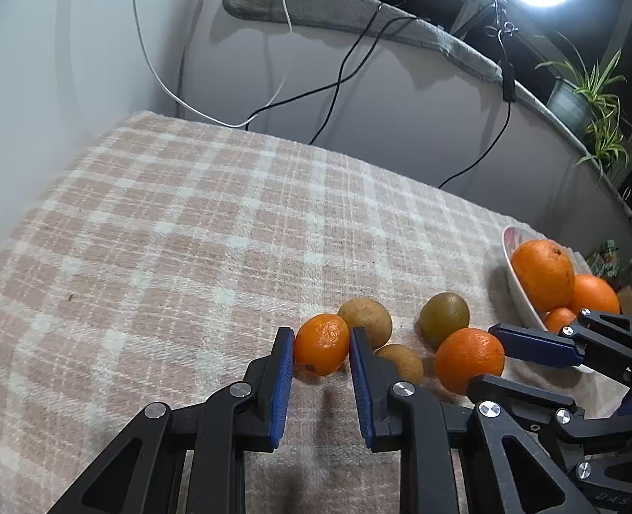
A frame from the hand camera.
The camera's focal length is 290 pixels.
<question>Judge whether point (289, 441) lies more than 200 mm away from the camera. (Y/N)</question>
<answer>N</answer>
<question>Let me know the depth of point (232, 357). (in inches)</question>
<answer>approximately 4.8 in</answer>
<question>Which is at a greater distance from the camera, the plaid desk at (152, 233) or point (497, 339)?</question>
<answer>the plaid desk at (152, 233)</answer>
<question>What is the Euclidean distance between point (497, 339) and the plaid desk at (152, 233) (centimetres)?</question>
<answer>approximately 20.1 cm</answer>
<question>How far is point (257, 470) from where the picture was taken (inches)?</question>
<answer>approximately 3.5 in</answer>
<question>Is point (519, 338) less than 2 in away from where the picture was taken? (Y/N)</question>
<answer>N</answer>
